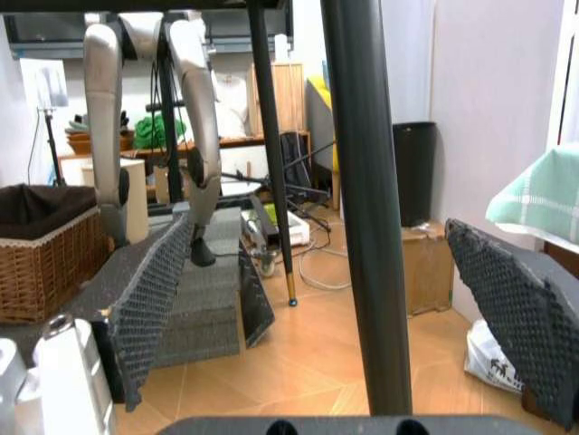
(1) What's the depth to point (x=308, y=285)? Tell me briefly.
Solution: Point (x=308, y=285) is at a depth of 44.2 inches.
(2) Which has more distance from the camera: point (x=215, y=305) or the black table leg located at (x=362, y=208)? Answer in a sentence.
Solution: Between the black table leg located at (x=362, y=208) and point (x=215, y=305), the one lying at greater depth is point (x=215, y=305).
(3) Which one is closer up, point (x=24, y=96) or point (x=87, y=232)? Answer in a sentence.
Solution: Of point (x=24, y=96) and point (x=87, y=232), the shallower in depth is point (x=87, y=232).
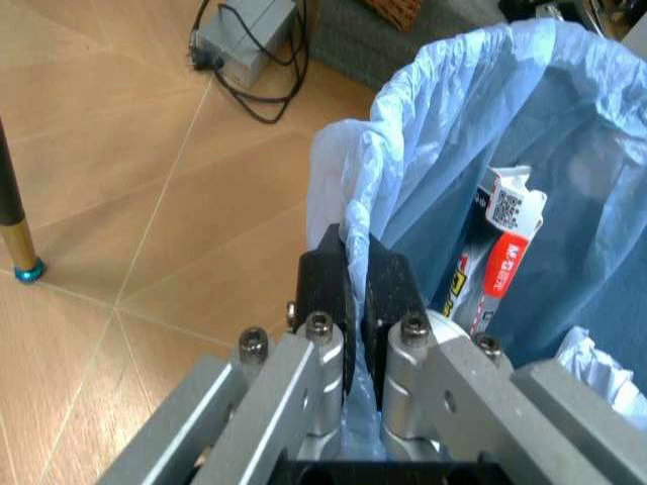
(4) What's the depth to point (x=64, y=334)? Tell me briefly.
Solution: Point (x=64, y=334) is at a depth of 17.7 inches.
(5) Which has more distance from the camera: the red-and-white packet located at (x=500, y=254) or point (x=34, y=312)? Answer in a sentence.
Solution: Between point (x=34, y=312) and the red-and-white packet located at (x=500, y=254), the one lying at greater depth is point (x=34, y=312).
(6) Which one is closer up, point (x=545, y=203) or point (x=215, y=262)? Answer in a sentence.
Solution: Of point (x=545, y=203) and point (x=215, y=262), the shallower in depth is point (x=545, y=203).
